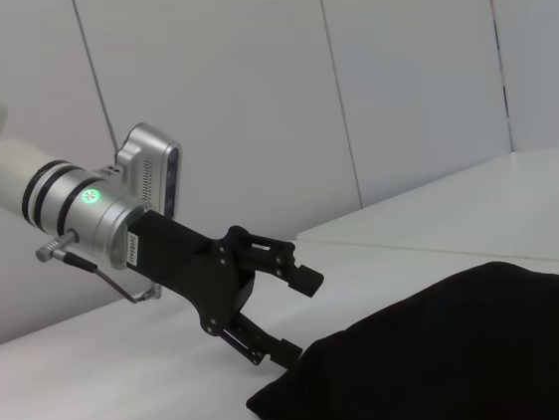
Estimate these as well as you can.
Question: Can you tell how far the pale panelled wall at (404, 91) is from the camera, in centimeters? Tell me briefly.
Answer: 109.3 cm, roughly.

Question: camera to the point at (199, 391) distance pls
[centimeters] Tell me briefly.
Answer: 45.8 cm or so.

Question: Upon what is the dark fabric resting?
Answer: On a white table surface

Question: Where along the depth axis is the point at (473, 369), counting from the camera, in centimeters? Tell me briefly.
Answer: Somewhere near 38.8 cm.

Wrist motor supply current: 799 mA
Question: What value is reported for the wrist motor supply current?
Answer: The wrist motor supply current is reported as 799 mA.

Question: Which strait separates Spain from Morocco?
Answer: The Strait of Gibraltar

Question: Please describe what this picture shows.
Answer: A robotic arm with a black two-fingered gripper is positioned beside a piece of black fabric on a white surface, with pale panelled walls behind.

